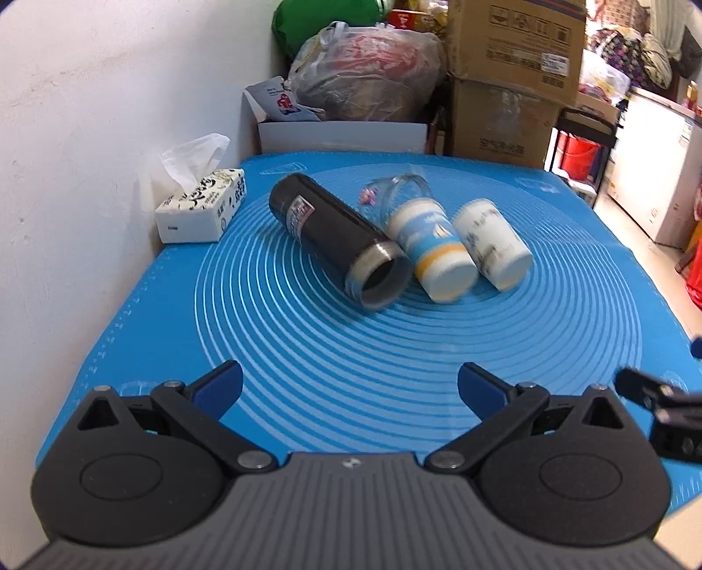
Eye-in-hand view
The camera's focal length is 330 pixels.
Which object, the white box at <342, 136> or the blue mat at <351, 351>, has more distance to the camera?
Between the white box at <342, 136> and the blue mat at <351, 351>, the one lying at greater depth is the white box.

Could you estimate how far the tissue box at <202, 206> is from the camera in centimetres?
The tissue box at <202, 206> has a depth from the camera of 34.6 cm.

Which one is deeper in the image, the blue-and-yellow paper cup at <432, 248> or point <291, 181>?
For point <291, 181> versus the blue-and-yellow paper cup at <432, 248>, the deeper object is point <291, 181>.

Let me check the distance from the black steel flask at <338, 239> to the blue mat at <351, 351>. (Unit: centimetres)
From the black steel flask at <338, 239> to the blue mat at <351, 351> it is 9.5 cm.

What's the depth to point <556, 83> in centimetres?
Point <556, 83> has a depth from the camera of 44.3 cm.

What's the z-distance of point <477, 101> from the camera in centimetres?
Measured from the camera, point <477, 101> is 57.9 cm away.

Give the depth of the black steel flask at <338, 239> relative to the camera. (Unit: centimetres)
The depth of the black steel flask at <338, 239> is 27.7 cm.

